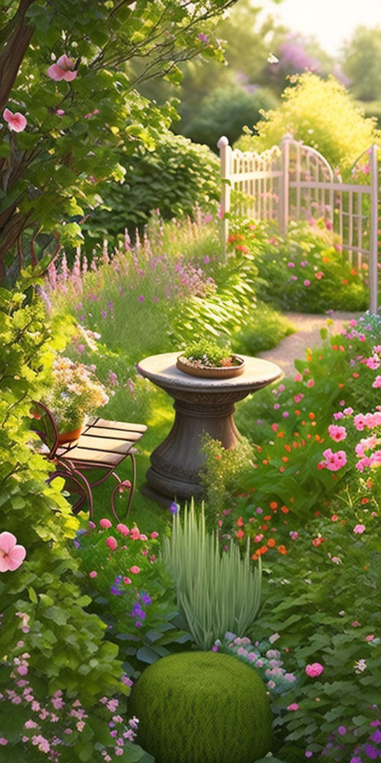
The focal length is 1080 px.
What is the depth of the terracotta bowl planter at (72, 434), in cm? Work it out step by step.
Edges: (59, 445), (82, 424)
Physical size ~ 17.8 cm
Size in pixels = sqrt((82 - 59)**2 + (445 - 424)**2) = 31 px
Depth = focal length * physical size / size in pixels = 1080 * 17.8 / 31 = 620.1 cm
